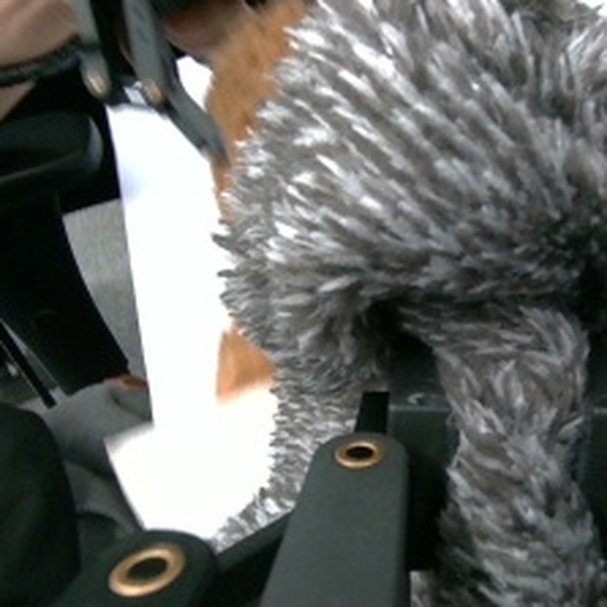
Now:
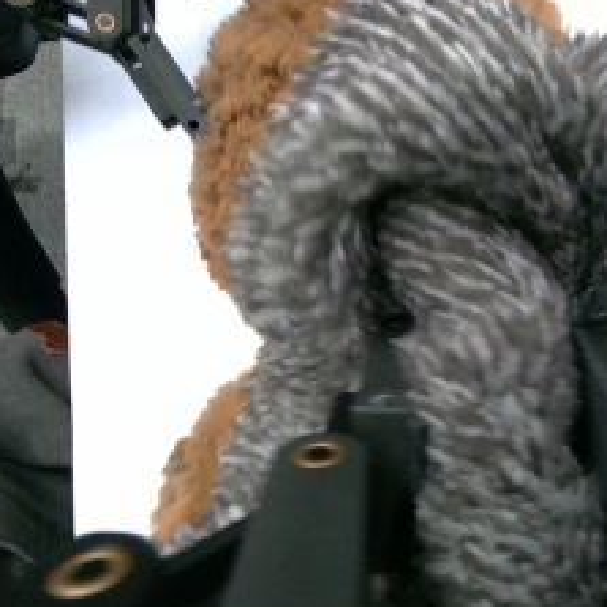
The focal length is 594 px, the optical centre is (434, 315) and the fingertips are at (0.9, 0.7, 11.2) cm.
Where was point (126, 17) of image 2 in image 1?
[164, 84]
